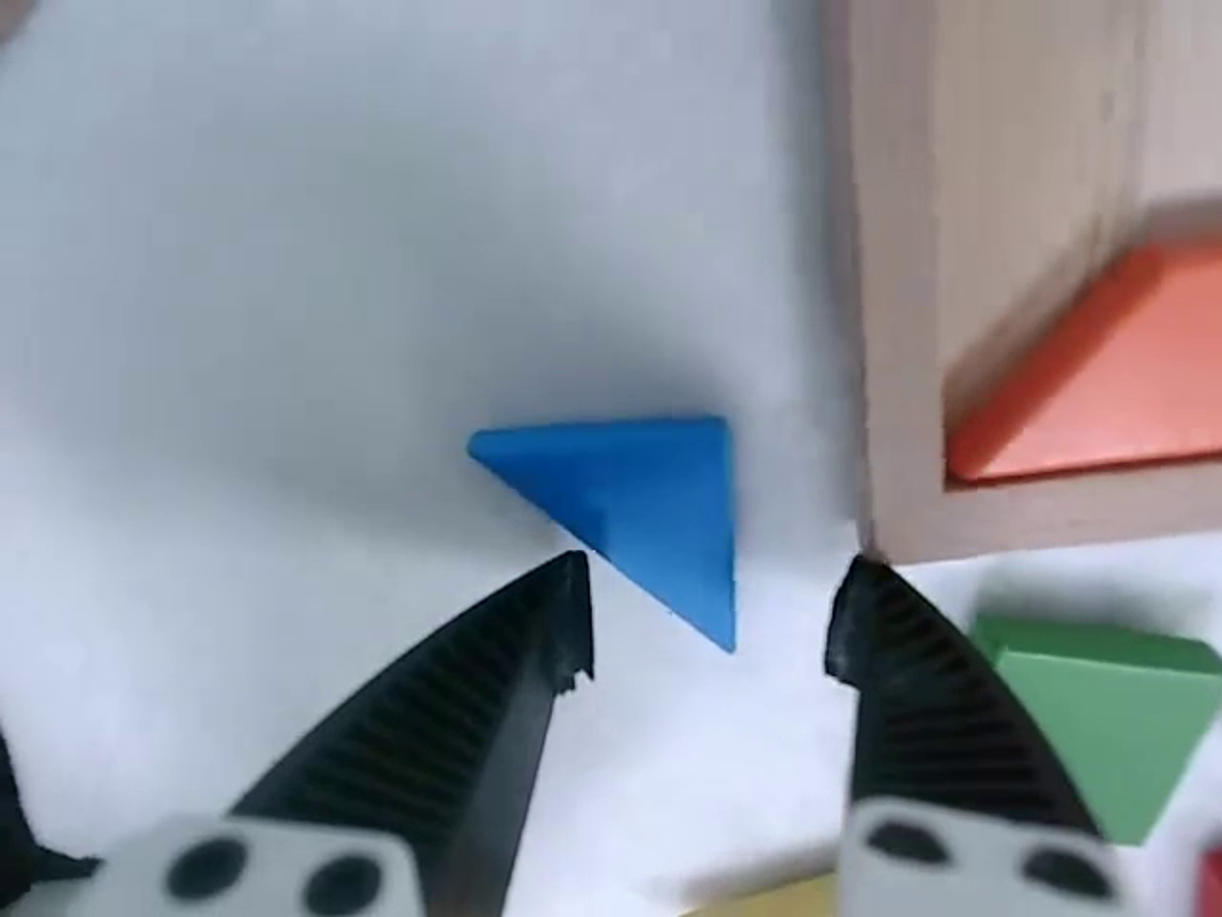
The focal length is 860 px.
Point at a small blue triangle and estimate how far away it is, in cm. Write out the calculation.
Pixel: (642, 488)
Endpoints: (597, 550), (698, 418)
Apparent span = √((698 - 597)² + (550 - 418)²) = 166 px
Real span ≈ 2.3 cm
Distance from the camera = focal length · real span / apparent span = 860 · 2.3 / 166 = 11.9 cm
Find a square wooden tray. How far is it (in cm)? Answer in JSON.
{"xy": [1016, 138], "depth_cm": 10.0}
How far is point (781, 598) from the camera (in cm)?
12.6
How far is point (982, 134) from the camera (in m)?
0.100
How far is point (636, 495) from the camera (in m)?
0.116
